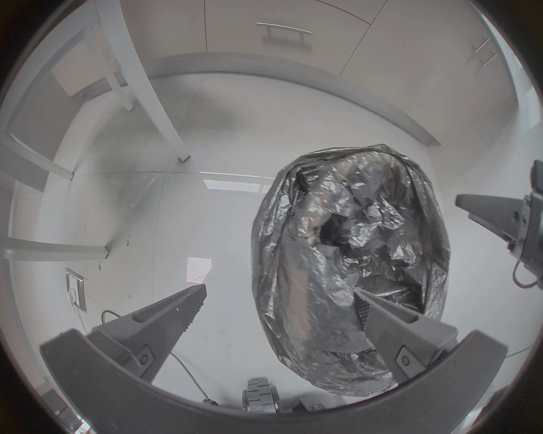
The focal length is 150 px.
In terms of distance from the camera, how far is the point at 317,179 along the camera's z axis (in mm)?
103

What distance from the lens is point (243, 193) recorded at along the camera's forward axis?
336mm

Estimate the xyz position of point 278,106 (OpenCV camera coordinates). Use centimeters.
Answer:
(2.2, -36.1, 41.0)

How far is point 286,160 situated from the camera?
1.228 ft

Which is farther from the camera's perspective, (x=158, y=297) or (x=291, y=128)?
(x=291, y=128)

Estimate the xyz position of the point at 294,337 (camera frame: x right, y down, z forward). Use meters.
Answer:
(0.014, 0.075, 0.074)

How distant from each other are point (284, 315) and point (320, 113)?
0.583m

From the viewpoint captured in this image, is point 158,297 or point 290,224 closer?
point 290,224

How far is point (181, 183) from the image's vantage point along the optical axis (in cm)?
31.2

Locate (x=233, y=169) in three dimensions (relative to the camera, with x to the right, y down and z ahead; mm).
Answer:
(-95, -116, 342)

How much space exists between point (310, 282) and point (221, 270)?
0.267 metres

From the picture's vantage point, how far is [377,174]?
112mm

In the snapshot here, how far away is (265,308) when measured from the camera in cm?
8.7

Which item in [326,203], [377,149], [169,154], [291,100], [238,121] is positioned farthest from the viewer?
[291,100]

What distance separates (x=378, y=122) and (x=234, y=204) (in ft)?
2.446

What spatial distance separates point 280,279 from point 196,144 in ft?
1.304

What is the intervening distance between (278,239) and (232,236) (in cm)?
23.5

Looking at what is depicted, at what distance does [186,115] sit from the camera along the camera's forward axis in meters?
0.347

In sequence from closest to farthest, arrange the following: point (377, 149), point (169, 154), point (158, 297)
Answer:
point (377, 149)
point (158, 297)
point (169, 154)

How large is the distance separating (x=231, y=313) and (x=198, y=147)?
415 mm

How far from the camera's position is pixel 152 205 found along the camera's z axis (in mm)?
289

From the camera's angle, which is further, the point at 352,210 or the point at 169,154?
the point at 169,154

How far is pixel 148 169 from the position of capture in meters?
0.301
